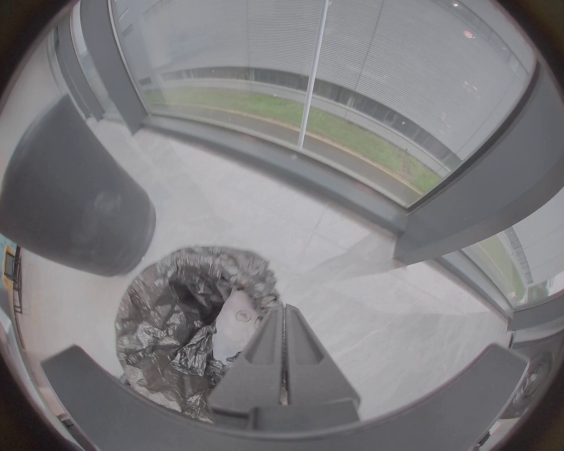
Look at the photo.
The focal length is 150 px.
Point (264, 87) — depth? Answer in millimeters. 332
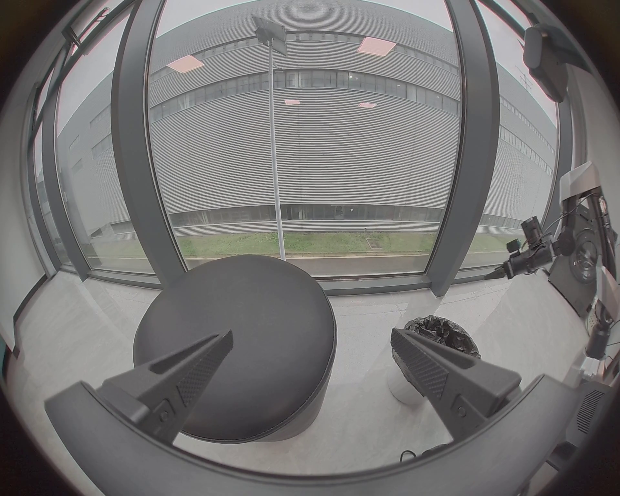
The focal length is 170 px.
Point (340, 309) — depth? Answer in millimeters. 755
